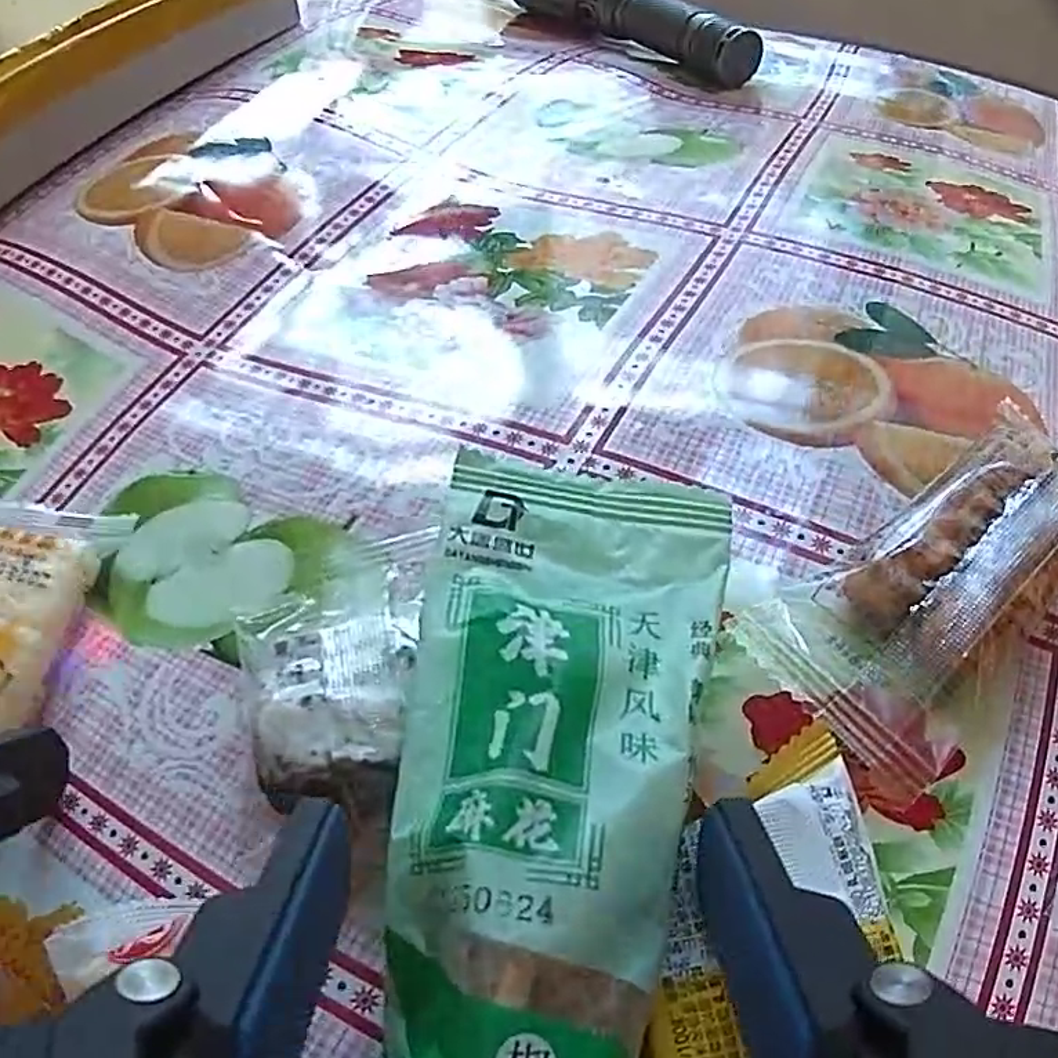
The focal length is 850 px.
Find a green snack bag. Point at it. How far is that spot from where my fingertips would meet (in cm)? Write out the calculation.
Where the fingertips would meet: pixel (526, 845), depth ≈ 12.9 cm
Green snack bag: pixel (569, 612), depth ≈ 13.5 cm
Ahead = object depth − fingertip depth = 13.5 − 12.9 = 0.6 cm
Right of the fingertips ≈ 0.7 cm
Down from the fingertips ≈ -3.6 cm
Total distance = √(ahead² + right² + down²) = √(0.6² + 0.7² + (-3.6)²) = 3.7 cm
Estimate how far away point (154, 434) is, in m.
0.213
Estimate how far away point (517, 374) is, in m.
0.213
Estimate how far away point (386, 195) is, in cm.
27.4
